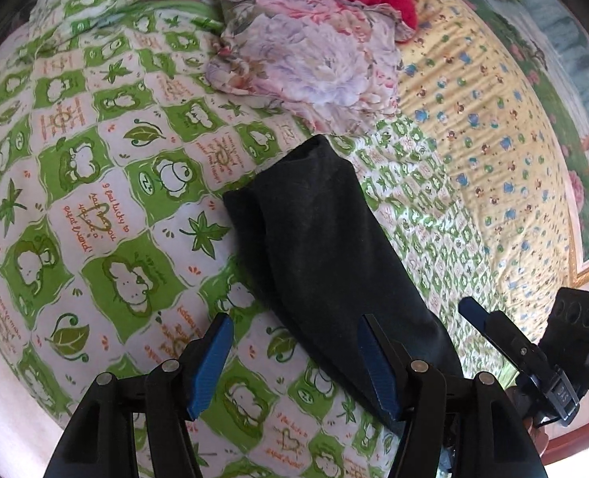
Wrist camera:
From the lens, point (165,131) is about 13 centimetres away.
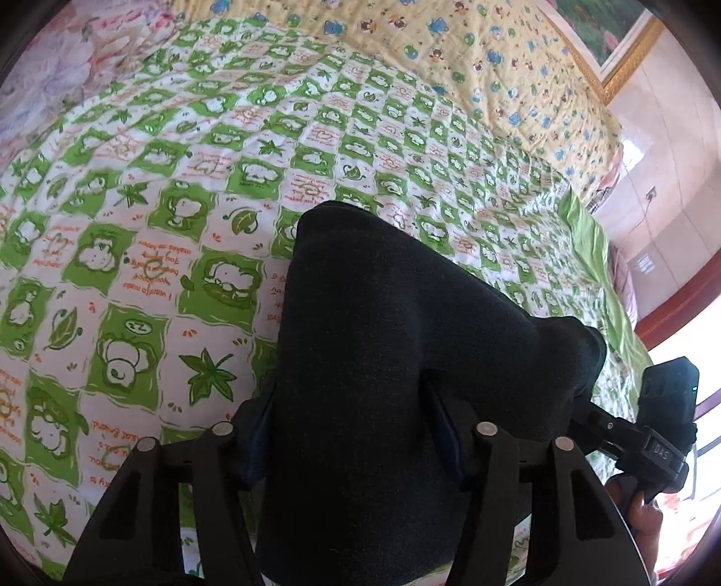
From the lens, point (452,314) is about 11 centimetres away.
